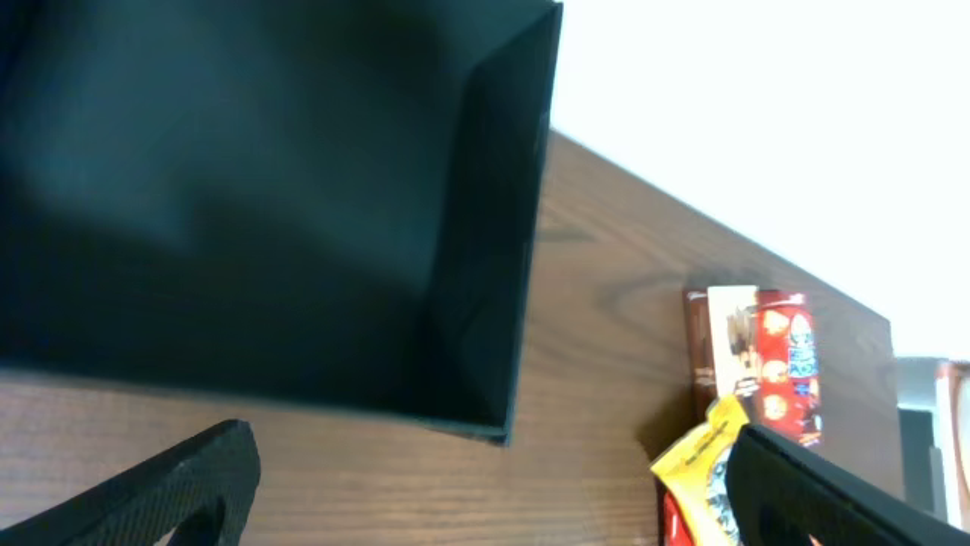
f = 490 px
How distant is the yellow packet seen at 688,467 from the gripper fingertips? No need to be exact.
Distance is 28 cm.
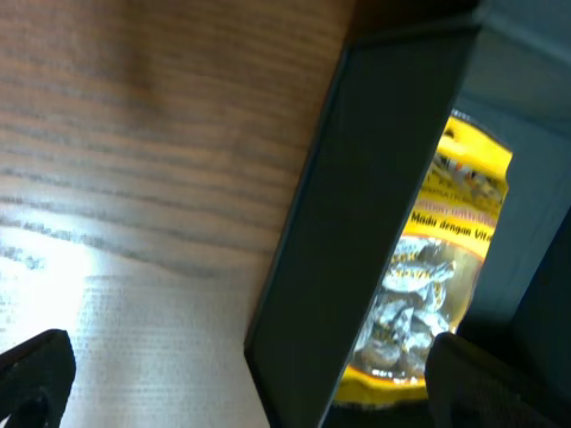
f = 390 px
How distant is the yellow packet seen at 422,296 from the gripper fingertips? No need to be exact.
Distance is 14 cm.
